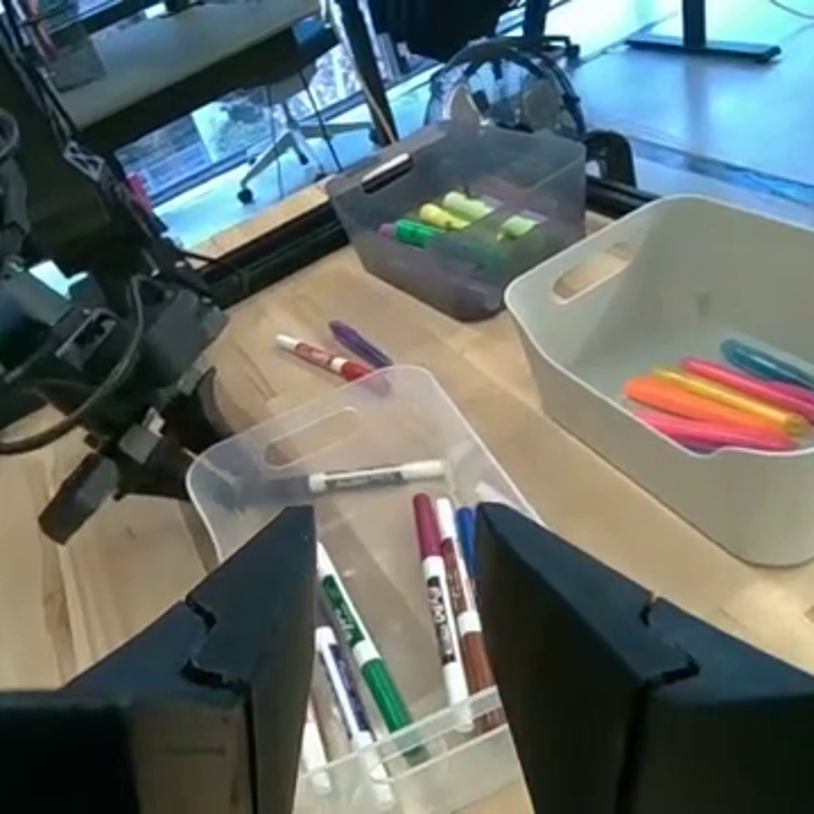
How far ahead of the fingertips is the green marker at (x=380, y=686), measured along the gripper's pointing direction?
0.17 meters along the approach axis.
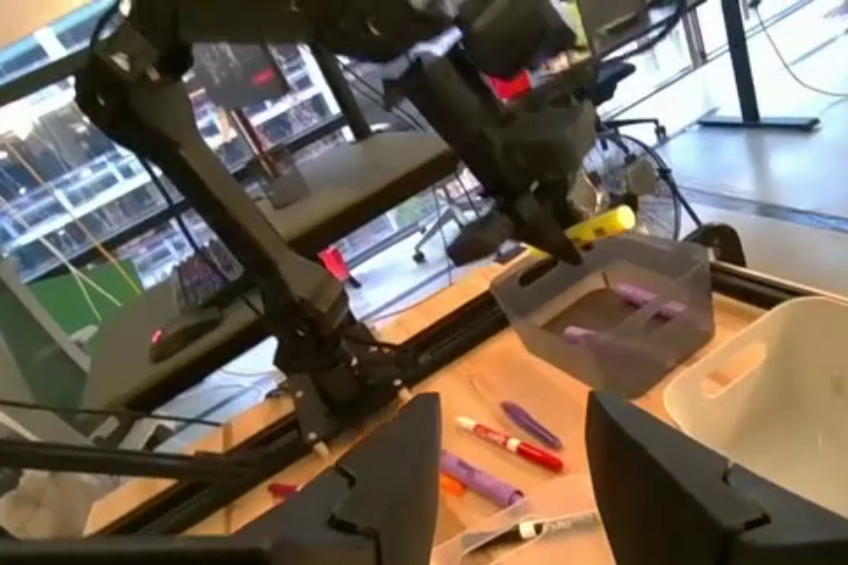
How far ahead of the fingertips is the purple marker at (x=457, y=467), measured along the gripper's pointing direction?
0.32 meters along the approach axis.
